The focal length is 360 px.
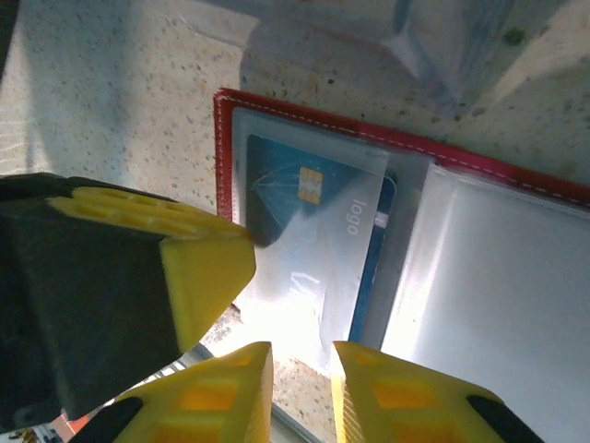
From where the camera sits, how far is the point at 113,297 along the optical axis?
94 mm

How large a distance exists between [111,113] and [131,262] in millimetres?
142

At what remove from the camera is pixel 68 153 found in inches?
10.39

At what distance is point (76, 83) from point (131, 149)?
5.9cm

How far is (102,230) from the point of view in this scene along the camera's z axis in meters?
0.090

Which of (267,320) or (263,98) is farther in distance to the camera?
(267,320)

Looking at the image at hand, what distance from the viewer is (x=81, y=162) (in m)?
0.254

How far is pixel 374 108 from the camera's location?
102 mm

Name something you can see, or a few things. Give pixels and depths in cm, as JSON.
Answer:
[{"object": "dark blue card", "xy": [277, 203], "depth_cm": 12.4}]

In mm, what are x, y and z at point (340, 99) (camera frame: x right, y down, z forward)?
(13, -38, 107)

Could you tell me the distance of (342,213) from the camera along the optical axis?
0.108 meters

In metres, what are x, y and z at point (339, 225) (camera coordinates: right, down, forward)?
(0.013, 0.000, 0.111)

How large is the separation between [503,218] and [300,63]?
73 millimetres

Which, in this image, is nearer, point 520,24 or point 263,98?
point 520,24

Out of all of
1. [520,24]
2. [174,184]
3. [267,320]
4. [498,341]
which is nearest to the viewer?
[520,24]

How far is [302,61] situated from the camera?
0.111m

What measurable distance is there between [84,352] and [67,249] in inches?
1.10

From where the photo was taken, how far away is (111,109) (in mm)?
198
